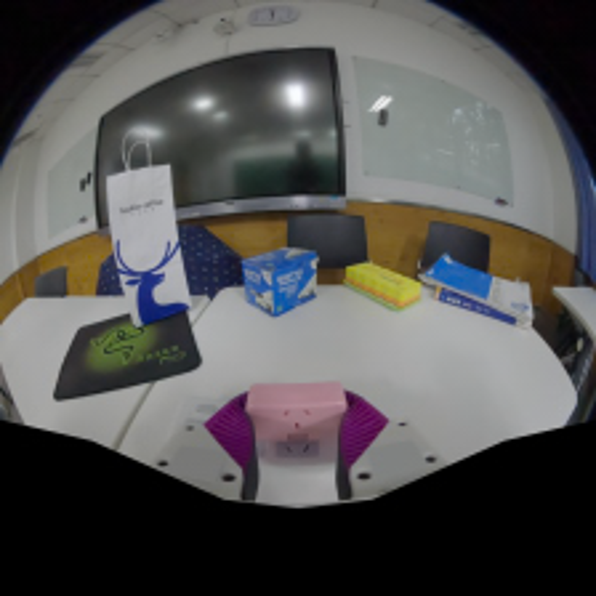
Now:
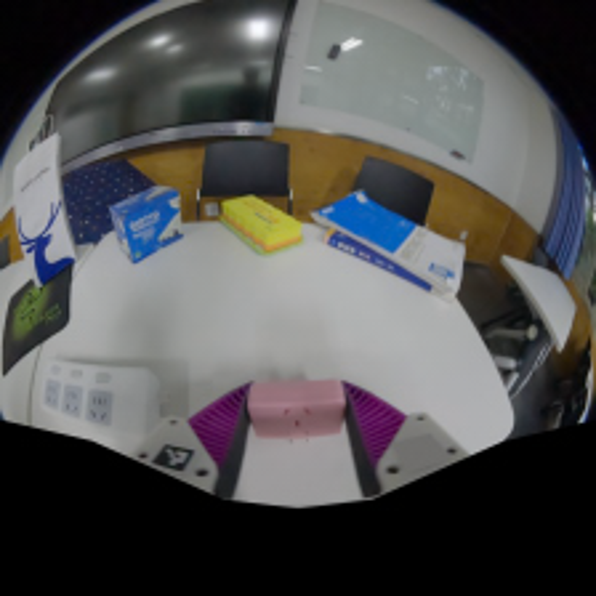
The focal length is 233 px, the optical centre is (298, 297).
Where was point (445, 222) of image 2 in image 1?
[502, 272]
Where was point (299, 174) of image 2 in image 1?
[372, 245]
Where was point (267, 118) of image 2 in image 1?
[339, 191]
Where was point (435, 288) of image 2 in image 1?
[518, 320]
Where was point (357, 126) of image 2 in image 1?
[416, 192]
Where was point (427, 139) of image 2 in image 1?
[474, 193]
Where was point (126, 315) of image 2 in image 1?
[287, 359]
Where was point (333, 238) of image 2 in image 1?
[442, 294]
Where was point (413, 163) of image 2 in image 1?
[467, 220]
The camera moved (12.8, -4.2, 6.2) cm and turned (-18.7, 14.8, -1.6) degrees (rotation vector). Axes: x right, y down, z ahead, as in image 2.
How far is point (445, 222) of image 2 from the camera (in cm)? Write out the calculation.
Match in image 1: (502, 272)
Lens distortion: too large to triangulate
Depth by eye ≈ 171.8 cm
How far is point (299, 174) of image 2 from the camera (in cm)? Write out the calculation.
Match in image 1: (372, 245)
Lens distortion: too large to triangulate
Depth by eye ≈ 129.0 cm
